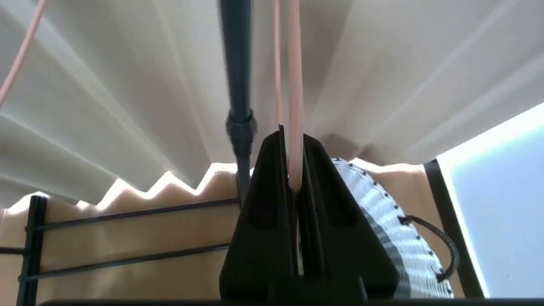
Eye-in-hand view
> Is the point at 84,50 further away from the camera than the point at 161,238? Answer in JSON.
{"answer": false}
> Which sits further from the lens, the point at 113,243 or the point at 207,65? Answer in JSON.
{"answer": "point at 113,243"}
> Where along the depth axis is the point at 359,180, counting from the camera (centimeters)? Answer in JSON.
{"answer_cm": 63.8}
